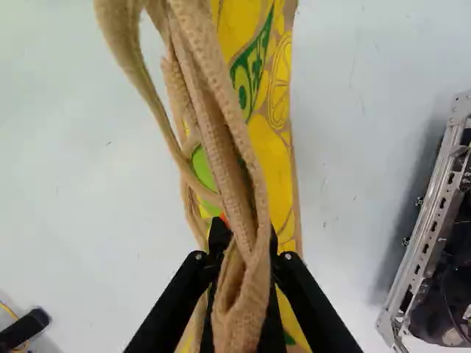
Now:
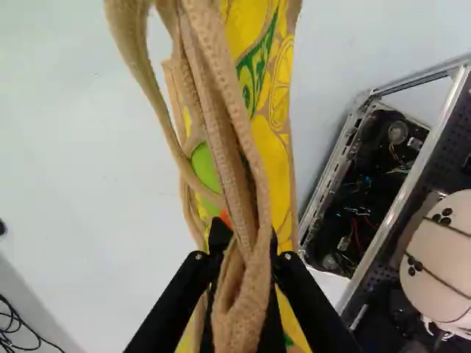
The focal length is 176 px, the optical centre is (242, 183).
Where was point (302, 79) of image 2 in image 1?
[365, 90]
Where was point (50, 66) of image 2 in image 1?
[58, 144]
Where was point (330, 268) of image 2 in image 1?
[452, 344]
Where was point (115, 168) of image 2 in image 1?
[149, 244]
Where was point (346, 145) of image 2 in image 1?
[454, 171]
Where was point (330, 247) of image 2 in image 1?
[452, 318]
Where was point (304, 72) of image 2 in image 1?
[366, 80]
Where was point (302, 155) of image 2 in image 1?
[379, 188]
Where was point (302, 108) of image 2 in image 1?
[370, 127]
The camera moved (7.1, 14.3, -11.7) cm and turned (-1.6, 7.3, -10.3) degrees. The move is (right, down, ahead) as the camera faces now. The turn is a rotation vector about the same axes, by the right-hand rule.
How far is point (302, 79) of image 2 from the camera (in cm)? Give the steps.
Same point in image 1: (365, 90)
Lens distortion: small
Corrected for the turn = (365, 90) rotated by (1.6, -7.3, 10.3) degrees = (349, 112)
Disparity in x = 349 - 302 = 47 px
Pixels from centre = 349 - 242 = 107 px
Depth = (focal length × move right - pixels from centre × move ahead) / disparity = (176 × 7.1 - 107 × (-11.7)) / 47 = (1249.6 - (-1251.9)) / 47 = 2501.5 / 47 = 53.2 cm
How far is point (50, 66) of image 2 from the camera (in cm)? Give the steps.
Same point in image 1: (58, 144)
Lens distortion: too large to triangulate
Depth by eye ≈ 47.6 cm
